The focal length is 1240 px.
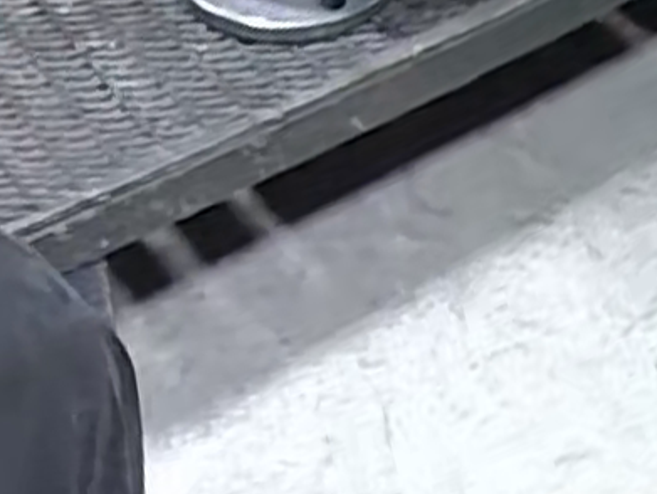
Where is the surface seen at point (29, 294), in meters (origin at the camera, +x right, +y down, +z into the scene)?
(-0.082, 0.013, 0.340)

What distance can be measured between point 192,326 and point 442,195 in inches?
9.00

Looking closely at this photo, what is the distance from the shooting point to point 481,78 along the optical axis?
34.16 inches

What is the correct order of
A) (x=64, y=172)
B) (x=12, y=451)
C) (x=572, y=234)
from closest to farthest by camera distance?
(x=12, y=451), (x=64, y=172), (x=572, y=234)

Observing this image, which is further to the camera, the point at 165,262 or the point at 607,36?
the point at 607,36

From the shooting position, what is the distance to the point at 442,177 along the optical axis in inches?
39.31

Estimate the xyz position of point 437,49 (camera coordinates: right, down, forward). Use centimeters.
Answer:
(7.2, -13.1, 82.0)

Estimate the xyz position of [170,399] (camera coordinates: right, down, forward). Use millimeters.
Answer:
(-110, 105, 867)

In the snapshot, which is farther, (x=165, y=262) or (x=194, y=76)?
(x=165, y=262)

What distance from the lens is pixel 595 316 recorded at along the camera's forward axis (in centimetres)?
91.1

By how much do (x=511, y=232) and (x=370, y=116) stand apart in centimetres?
21.2

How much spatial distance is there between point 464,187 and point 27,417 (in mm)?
695

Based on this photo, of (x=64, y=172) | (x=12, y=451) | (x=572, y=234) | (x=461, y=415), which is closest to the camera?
(x=12, y=451)

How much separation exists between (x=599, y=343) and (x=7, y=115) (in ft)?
1.43

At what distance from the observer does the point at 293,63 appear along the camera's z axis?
31.34 inches

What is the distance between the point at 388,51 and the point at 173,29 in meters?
0.14

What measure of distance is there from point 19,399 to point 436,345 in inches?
23.03

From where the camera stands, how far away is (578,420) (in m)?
0.85

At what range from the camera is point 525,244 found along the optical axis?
3.156 feet

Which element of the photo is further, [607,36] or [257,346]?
[607,36]

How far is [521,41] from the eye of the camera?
0.86 metres

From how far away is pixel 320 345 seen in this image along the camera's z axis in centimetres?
90.7

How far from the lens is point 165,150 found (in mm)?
741
